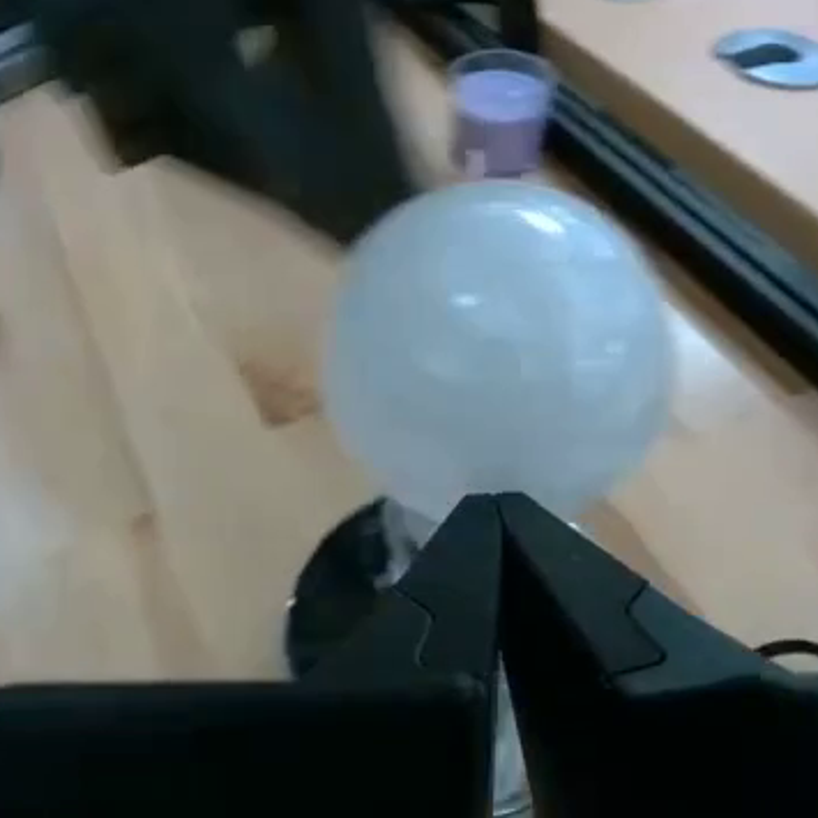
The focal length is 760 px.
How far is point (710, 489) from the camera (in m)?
0.260
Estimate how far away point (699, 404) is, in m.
0.285
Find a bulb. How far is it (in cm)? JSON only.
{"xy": [496, 346], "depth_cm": 12.0}
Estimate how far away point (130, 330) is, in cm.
30.5
